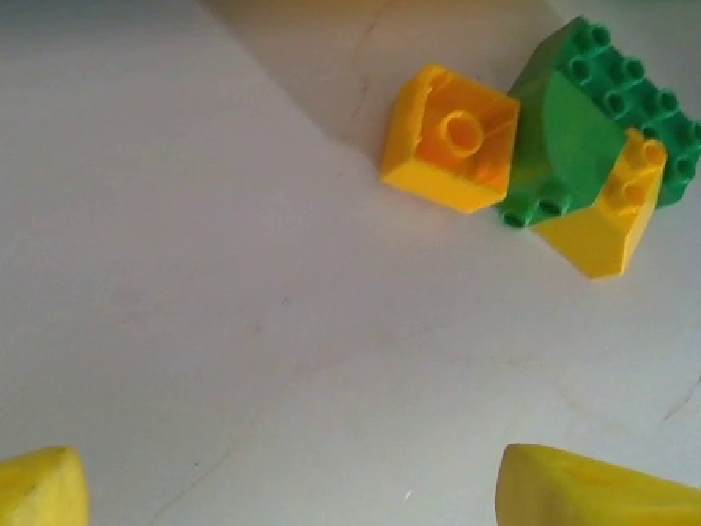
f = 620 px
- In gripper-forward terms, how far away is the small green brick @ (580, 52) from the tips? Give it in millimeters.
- ~139 mm
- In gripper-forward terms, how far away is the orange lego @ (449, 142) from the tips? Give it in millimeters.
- ~101 mm
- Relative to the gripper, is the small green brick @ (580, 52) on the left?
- no
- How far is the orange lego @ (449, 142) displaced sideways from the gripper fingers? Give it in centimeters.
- right: 4.5 cm
